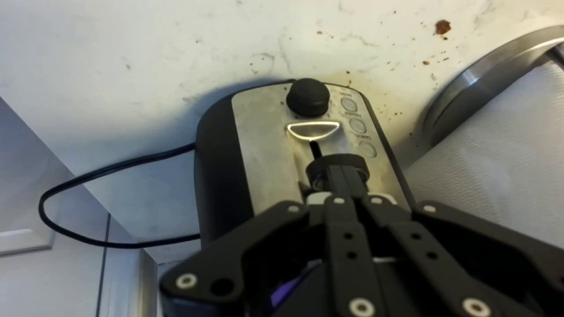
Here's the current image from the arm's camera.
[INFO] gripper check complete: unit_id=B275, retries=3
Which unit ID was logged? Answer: B275
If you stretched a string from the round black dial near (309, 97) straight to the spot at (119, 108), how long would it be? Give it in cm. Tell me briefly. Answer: I get 14.4 cm.
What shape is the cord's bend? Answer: A rounded loop
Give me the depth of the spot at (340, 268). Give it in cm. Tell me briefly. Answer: I'd estimate 8.3 cm.
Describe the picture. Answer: A black robotic gripper reaches toward a silver and black appliance with a black cord on a pale, stained countertop.
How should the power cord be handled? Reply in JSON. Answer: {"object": "power cord", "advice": "Avoid snagging or pulling it"}
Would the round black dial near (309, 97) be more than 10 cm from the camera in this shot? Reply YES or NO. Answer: YES
